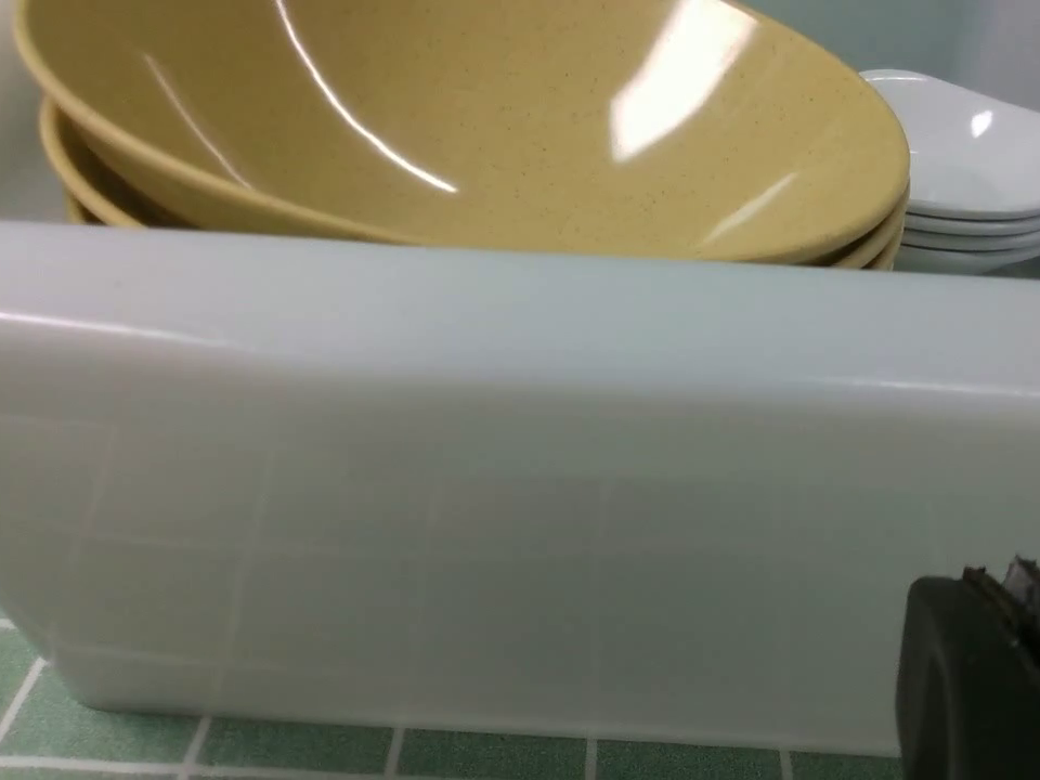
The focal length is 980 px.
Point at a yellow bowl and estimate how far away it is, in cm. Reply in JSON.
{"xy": [638, 126], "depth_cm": 34.2}
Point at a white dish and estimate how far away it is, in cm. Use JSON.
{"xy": [1003, 160], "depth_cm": 44.1}
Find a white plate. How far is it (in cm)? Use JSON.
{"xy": [975, 223], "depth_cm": 37.3}
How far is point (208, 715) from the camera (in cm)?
23.6
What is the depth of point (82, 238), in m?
0.146
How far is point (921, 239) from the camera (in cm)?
37.8
